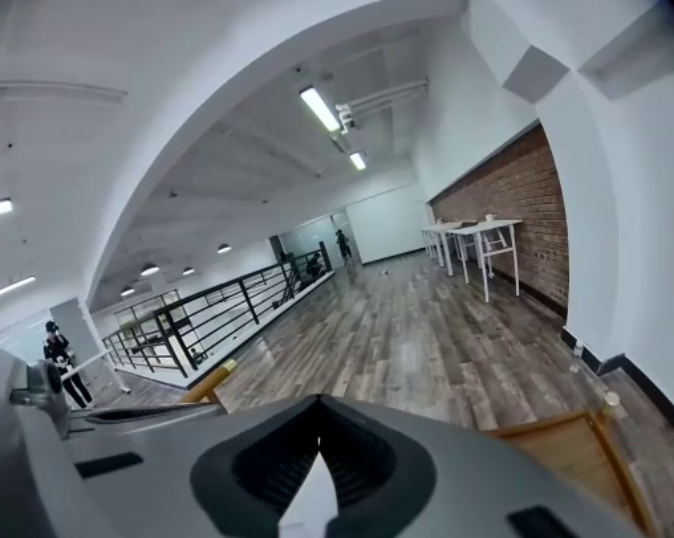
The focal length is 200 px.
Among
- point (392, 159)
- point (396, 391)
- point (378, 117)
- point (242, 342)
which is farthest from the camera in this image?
point (392, 159)

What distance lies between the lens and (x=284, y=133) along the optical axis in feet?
10.689

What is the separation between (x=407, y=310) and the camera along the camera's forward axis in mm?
2261

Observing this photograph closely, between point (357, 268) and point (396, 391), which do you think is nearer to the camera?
point (396, 391)

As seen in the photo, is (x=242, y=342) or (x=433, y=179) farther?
(x=433, y=179)

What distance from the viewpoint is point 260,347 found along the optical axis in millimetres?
2447

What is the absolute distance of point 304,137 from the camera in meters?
3.595

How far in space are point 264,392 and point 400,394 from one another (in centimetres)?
111.1

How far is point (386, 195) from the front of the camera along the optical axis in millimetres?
5334

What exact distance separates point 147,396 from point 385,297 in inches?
144.96

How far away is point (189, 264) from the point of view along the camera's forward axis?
180.56 inches

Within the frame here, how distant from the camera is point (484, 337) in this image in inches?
51.64

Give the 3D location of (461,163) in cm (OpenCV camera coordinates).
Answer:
(163.1, -142.4, 236.2)

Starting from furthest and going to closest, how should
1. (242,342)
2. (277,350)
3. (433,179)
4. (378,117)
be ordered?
(433,179) → (378,117) → (242,342) → (277,350)

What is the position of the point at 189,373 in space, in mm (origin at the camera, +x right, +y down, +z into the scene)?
(-1864, 1266, 1922)

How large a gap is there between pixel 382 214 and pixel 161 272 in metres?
6.317

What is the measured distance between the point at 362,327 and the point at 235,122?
132.03 inches

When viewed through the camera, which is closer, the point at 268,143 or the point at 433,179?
the point at 268,143

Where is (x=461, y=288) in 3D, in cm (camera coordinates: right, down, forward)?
(160.0, 20.8, 238.8)

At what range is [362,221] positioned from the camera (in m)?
5.530

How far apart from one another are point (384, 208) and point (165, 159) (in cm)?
497.1

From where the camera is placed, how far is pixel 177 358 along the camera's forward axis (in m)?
1.791

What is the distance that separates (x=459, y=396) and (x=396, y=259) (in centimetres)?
497.6
